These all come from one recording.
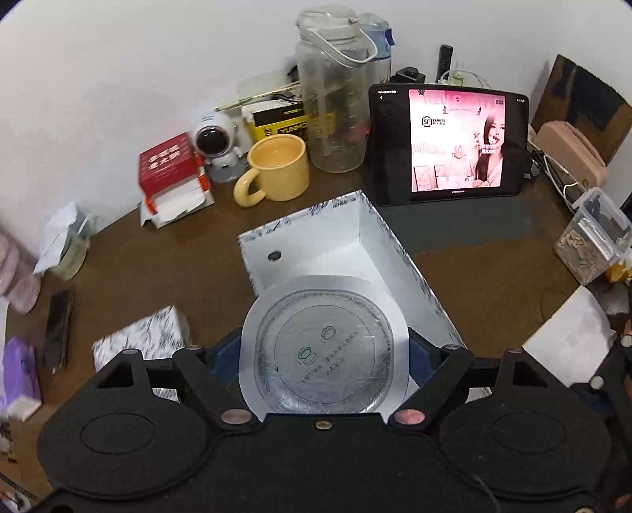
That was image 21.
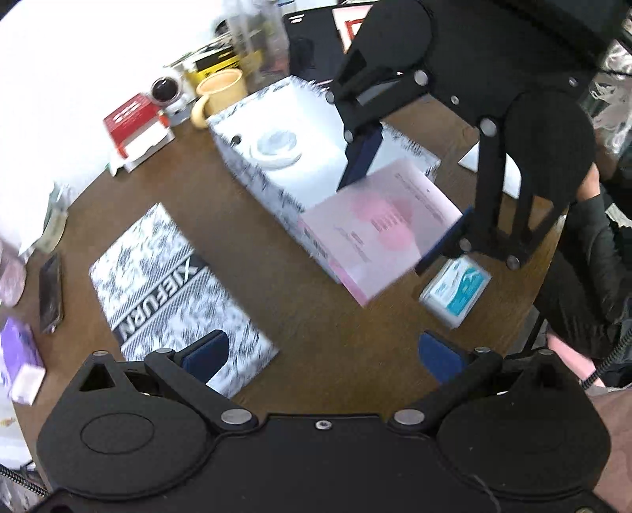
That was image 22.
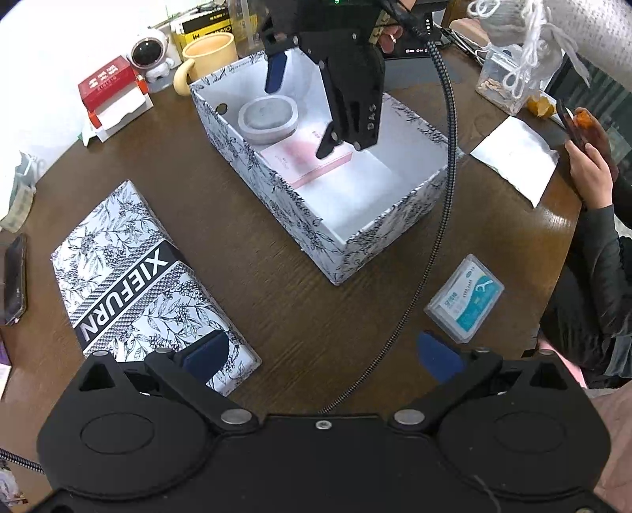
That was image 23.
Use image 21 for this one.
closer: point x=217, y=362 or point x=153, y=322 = point x=217, y=362
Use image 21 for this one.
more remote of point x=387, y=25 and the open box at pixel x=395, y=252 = point x=387, y=25
